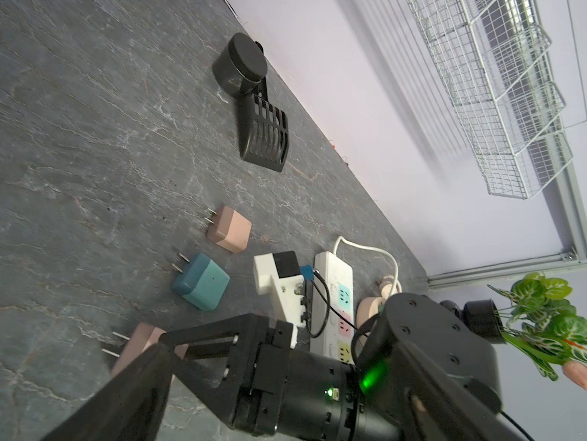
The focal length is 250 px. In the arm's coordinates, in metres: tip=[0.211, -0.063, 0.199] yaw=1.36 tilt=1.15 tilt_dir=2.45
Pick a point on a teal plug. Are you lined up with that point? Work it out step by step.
Teal plug: pixel (200, 283)
Where the gripper would land if it went straight down: (118, 353)
Error right in the picture ~ 0.050 m
Error up in the picture ~ 0.059 m
Picture right, in the arm's axes = (cos(yaw), sin(yaw)) = (cos(1.36), sin(1.36)) = (0.209, 0.978)
Picture up, in the arm's axes = (-sin(yaw), cos(yaw)) = (-0.978, 0.209)
Move = error right * picture right + error up * picture up = 0.050 * (0.209, 0.978) + 0.059 * (-0.978, 0.209) = (-0.047, 0.061) m
New position = tip + move = (0.211, -0.063) + (-0.047, 0.061) = (0.164, -0.002) m
Distance to move = sqrt((-0.047)**2 + 0.061**2) = 0.077 m
Lined up (within 0.02 m)? 0.077 >= 0.02, so no
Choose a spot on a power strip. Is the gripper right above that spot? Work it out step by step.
Power strip: pixel (331, 344)
Where the gripper would land if it went straight down: (118, 353)
Error right in the picture ~ 0.261 m
Error up in the picture ~ 0.010 m
Picture right, in the arm's axes = (cos(yaw), sin(yaw)) = (cos(1.36), sin(1.36)) = (0.209, 0.978)
Picture up, in the arm's axes = (-sin(yaw), cos(yaw)) = (-0.978, 0.209)
Move = error right * picture right + error up * picture up = 0.261 * (0.209, 0.978) + 0.010 * (-0.978, 0.209) = (0.045, 0.257) m
New position = tip + move = (0.211, -0.063) + (0.045, 0.257) = (0.256, 0.194) m
Distance to move = sqrt(0.045**2 + 0.257**2) = 0.261 m
Lined up (within 0.02 m)? 0.261 >= 0.02, so no
